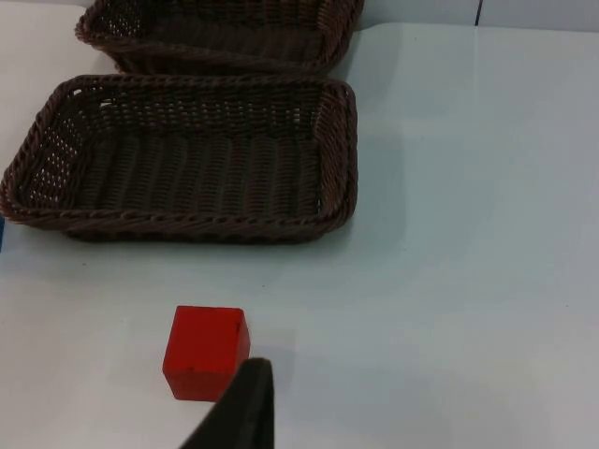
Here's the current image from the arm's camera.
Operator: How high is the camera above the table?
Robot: Approx. 385 millimeters
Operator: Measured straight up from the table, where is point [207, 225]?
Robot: Approx. 57 millimeters
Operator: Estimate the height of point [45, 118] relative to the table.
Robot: Approx. 62 millimeters
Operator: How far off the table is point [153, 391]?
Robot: Approx. 0 millimeters
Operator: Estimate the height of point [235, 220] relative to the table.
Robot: Approx. 58 millimeters
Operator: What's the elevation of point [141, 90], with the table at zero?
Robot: Approx. 57 millimeters
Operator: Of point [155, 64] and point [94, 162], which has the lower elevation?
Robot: Point [94, 162]
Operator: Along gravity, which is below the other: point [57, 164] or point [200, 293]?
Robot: Point [200, 293]
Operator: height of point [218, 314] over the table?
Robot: Approx. 51 millimeters
